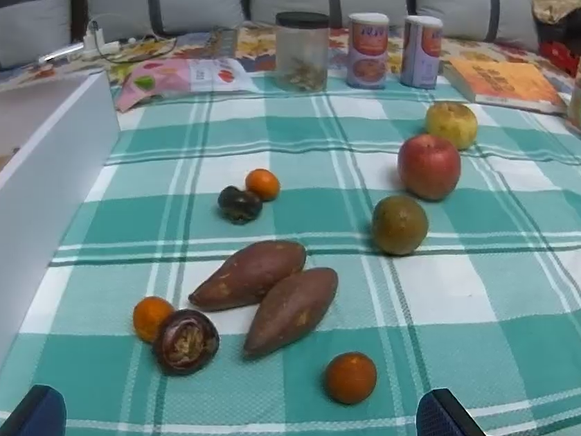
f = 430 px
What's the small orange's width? Approx. 3.3 cm
